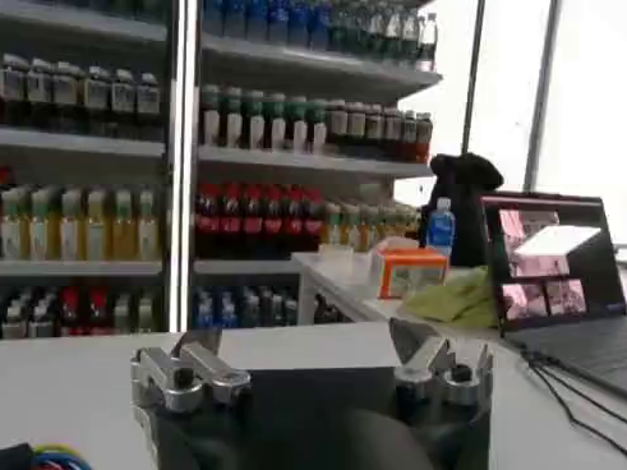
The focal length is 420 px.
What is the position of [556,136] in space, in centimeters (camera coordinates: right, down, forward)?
(144.6, -58.8, 256.7)

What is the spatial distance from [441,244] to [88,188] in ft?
3.573

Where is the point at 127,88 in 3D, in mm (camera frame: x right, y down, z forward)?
(-555, -434, 1240)

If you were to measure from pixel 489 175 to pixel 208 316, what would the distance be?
1042 millimetres

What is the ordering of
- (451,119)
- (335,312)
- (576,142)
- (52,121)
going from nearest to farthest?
(52,121) → (335,312) → (451,119) → (576,142)

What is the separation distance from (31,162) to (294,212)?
3.044 feet

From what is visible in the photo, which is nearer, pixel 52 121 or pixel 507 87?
pixel 52 121

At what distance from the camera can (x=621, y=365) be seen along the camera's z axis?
58.6cm

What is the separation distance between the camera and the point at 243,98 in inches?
53.77

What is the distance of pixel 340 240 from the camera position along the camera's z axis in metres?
1.502

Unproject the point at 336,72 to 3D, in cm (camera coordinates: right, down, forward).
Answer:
(8.1, -57.8, 151.8)

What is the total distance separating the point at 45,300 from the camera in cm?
125.7

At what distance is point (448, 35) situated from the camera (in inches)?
82.98

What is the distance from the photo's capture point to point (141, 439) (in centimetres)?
35.5

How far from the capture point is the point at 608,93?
2.657 meters

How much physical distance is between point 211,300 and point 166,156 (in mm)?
517

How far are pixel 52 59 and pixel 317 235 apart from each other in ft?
3.537

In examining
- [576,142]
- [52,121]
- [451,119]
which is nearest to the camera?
[52,121]

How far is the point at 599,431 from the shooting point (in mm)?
441

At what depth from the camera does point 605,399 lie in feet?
1.685

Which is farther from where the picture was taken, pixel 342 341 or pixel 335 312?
pixel 335 312

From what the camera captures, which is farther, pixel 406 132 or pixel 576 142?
pixel 576 142

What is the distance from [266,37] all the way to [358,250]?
2.578ft
